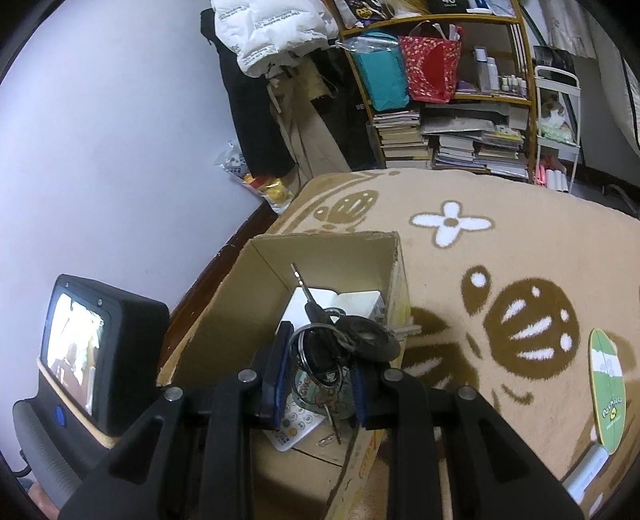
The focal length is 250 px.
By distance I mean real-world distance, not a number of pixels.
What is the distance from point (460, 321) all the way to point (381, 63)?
0.848 metres

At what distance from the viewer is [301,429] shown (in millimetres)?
181

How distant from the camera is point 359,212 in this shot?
38.2 cm

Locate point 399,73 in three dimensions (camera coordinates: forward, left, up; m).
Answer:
(0.627, -0.274, 0.660)

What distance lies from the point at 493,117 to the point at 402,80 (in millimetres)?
403

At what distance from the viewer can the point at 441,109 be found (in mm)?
759

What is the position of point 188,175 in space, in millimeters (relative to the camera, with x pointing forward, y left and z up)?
(912, 574, 389)

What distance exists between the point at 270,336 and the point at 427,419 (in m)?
0.217

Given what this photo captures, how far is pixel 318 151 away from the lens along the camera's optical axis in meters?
0.981

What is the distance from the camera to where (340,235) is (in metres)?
0.189

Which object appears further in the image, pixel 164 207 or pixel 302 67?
pixel 164 207

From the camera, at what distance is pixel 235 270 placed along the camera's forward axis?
0.214 metres

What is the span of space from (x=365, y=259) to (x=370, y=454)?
0.154 meters

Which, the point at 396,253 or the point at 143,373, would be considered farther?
the point at 396,253

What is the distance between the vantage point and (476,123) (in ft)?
2.305

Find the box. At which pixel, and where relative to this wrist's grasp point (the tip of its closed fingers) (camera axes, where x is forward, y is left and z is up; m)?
(256,303), offset (0.107, 0.064, -0.001)

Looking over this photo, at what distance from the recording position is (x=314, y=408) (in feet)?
0.551

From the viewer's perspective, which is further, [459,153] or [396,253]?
[459,153]
